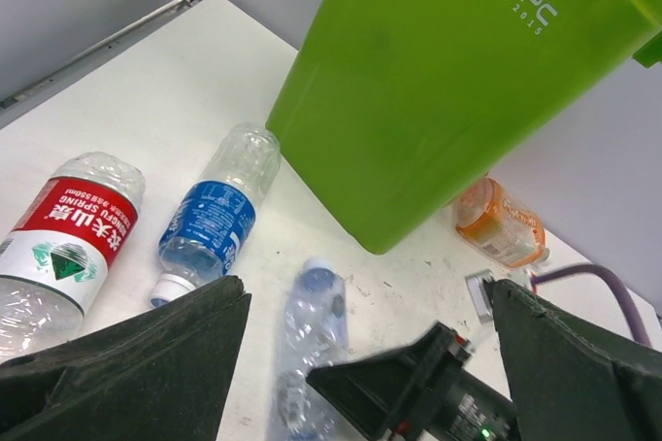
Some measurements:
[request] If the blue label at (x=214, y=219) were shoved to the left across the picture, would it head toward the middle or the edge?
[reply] The edge
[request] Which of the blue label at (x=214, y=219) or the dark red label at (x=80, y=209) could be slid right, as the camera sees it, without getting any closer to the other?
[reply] The blue label
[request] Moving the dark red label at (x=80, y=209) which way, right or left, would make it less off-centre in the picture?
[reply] Right
